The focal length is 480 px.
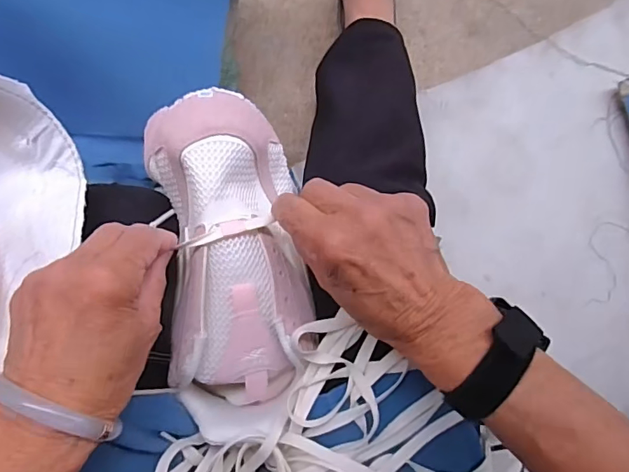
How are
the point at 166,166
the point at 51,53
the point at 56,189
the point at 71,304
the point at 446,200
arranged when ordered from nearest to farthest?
1. the point at 71,304
2. the point at 56,189
3. the point at 166,166
4. the point at 51,53
5. the point at 446,200

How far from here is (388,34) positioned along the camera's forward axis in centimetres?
60.6

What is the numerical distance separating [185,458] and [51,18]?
472 millimetres

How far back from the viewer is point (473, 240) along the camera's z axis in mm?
701

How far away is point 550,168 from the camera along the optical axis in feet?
2.352

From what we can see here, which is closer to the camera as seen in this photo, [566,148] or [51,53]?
[51,53]

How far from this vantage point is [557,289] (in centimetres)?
72.1

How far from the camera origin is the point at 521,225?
28.08 inches

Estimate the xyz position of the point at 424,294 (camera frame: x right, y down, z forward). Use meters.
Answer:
(0.060, 0.032, 0.263)

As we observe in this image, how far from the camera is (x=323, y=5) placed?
73.8cm

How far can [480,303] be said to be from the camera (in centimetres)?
26.6

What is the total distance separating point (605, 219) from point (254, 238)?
642 millimetres

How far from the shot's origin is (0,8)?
0.501 metres

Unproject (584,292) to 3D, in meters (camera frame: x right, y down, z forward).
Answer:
(0.407, 0.085, 0.729)

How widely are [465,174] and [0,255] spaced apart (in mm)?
587

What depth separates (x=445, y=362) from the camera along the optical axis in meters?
0.256

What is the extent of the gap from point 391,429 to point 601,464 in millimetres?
126

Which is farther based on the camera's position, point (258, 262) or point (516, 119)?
point (516, 119)

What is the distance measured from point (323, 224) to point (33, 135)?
184mm

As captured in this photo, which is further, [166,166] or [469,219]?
[469,219]

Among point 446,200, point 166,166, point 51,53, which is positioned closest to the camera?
point 166,166

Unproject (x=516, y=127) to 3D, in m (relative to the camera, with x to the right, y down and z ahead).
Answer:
(0.297, -0.160, 0.712)

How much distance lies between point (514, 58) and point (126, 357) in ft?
2.342
